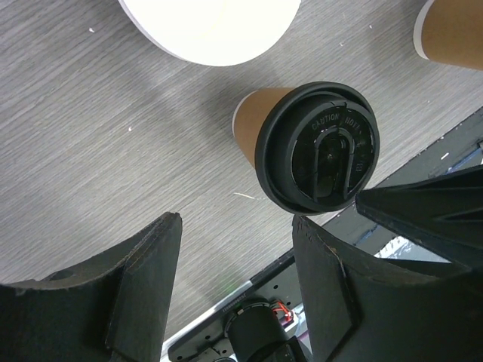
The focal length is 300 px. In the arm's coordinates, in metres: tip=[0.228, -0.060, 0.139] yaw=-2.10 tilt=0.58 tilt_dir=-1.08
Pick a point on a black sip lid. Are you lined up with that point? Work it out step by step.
Black sip lid: at (318, 150)
Going straight down, the gripper lands at: (189, 150)
Error right in the picture ≈ 0.059 m
Error up in the picture ≈ 0.024 m
Picture right, in the arm's axes = (cos(yaw), sin(yaw)) = (cos(-2.10), sin(-2.10)) = (-0.505, -0.863)
Picture up, in the arm's axes = (-sin(yaw), cos(yaw)) = (0.863, -0.505)
Move = error right × picture right + error up × picture up = 0.059 × (-0.505, -0.863) + 0.024 × (0.863, -0.505) = (-0.009, -0.063) m
New position = tip + move = (0.228, -0.060) + (-0.009, -0.063) = (0.219, -0.123) m
Distance to move = √((-0.009)² + (-0.063)²) = 0.064 m
Lined up (within 0.02 m)? 0.064 ≥ 0.02, so no
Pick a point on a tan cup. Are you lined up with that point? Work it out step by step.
Tan cup: at (448, 28)
Going straight down, the gripper lands at: (189, 150)
Error right in the picture ≈ 0.220 m
Error up in the picture ≈ 0.100 m
Picture right, in the arm's axes = (cos(yaw), sin(yaw)) = (cos(-2.10), sin(-2.10)) = (-0.505, -0.863)
Picture up, in the arm's axes = (-sin(yaw), cos(yaw)) = (0.863, -0.505)
Move = error right × picture right + error up × picture up = 0.220 × (-0.505, -0.863) + 0.100 × (0.863, -0.505) = (-0.025, -0.240) m
New position = tip + move = (0.228, -0.060) + (-0.025, -0.240) = (0.203, -0.300) m
Distance to move = √((-0.025)² + (-0.240)²) = 0.241 m
Lined up (within 0.02 m)? 0.241 ≥ 0.02, so no
